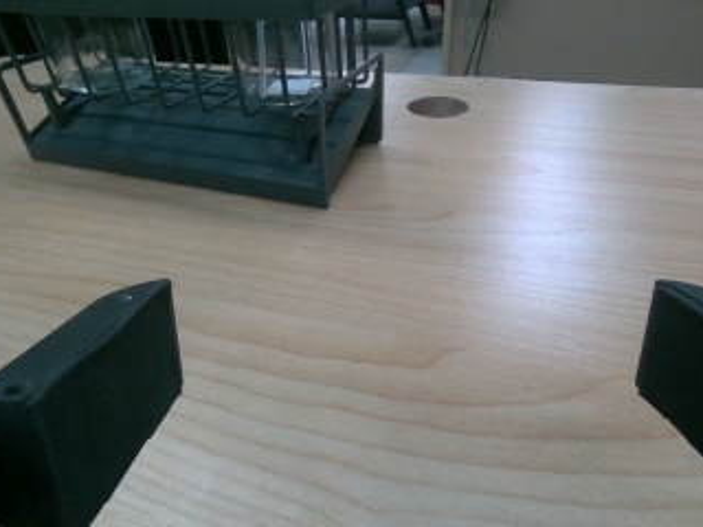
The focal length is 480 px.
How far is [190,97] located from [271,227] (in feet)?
0.380

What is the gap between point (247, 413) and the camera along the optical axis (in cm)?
16.1

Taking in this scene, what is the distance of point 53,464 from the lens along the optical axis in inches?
2.30

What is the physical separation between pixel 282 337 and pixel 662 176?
0.240 m

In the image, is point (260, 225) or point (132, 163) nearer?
point (260, 225)

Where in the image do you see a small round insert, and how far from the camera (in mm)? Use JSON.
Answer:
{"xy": [438, 106], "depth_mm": 384}

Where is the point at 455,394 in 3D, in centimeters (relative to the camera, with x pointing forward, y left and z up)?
(16.2, -3.6, -4.5)

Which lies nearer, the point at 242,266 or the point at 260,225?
the point at 242,266

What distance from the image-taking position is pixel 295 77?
0.259 metres

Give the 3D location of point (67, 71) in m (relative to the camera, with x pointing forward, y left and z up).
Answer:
(0.291, 0.171, 0.116)

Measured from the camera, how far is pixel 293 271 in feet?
0.729

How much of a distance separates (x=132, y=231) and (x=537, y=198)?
0.720 ft

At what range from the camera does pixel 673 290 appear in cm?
8.2

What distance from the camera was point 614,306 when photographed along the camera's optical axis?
191mm

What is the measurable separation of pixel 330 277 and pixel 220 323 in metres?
0.052

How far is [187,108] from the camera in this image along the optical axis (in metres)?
0.316

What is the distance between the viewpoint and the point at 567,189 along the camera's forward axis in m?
0.267
